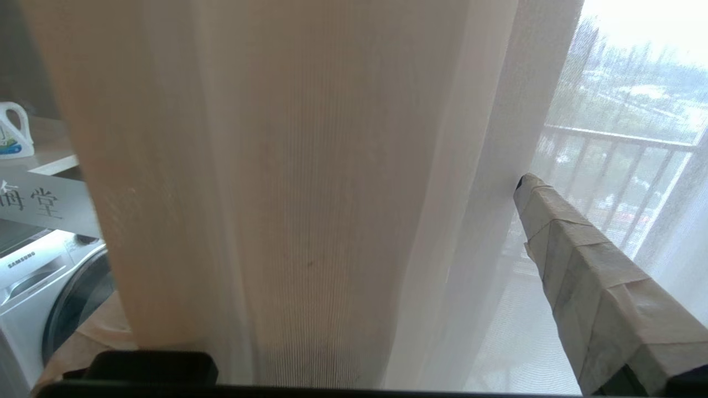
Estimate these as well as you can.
**Question:** depth from camera for the spot at pixel <615, 225>
Use millimetres. Format: JSON
**Answer:** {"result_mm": 1905}

**Question:** Let me know the depth of the spot at pixel <609, 225>. Use millimetres. Format: JSON
**Answer:** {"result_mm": 1903}

**Question:** Compute the depth of the spot at pixel <79, 289> in camera coordinates. Use millimetres. Format: JSON
**Answer:** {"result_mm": 1115}

**Question:** Quick sanity check: the spot at pixel <34, 334> more than 2400 millimeters out from the camera? Format: JSON
**Answer:** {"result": false}

**Question:** Tell me the distance from the viewpoint to the spot at pixel <37, 292>. Use millimetres. Format: JSON
**Answer:** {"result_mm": 1004}

**Question:** what depth is the spot at pixel <61, 326> at
Use millimetres. Format: JSON
**Answer:** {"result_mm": 1073}

**Question:** What's the camera depth reading for the spot at pixel <68, 221> (millimetres)? Format: JSON
**Answer:** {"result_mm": 424}

